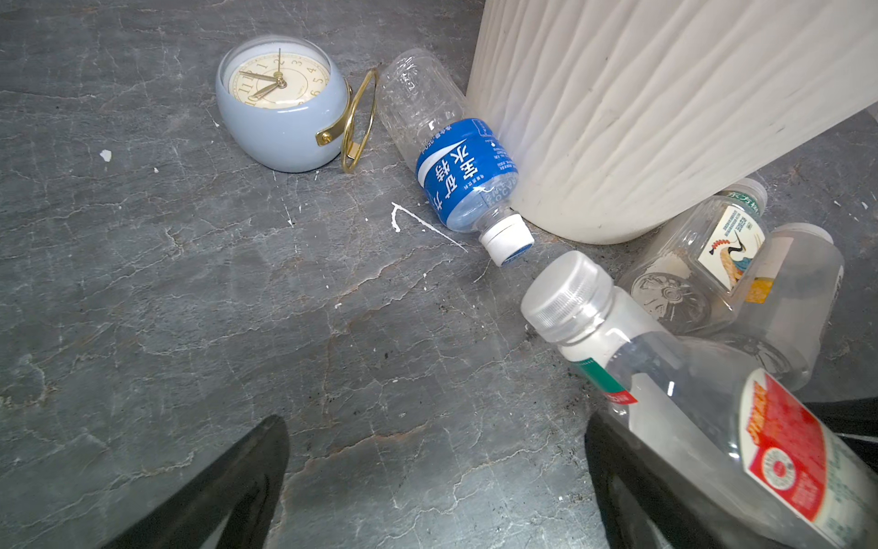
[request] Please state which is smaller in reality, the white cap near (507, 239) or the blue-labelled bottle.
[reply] white cap
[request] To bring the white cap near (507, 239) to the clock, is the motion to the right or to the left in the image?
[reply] left
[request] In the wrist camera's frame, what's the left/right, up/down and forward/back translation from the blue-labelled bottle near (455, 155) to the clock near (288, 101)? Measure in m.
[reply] 0.113 to the left, 0.038 up and 0.012 forward
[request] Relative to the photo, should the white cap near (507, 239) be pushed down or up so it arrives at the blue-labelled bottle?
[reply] up
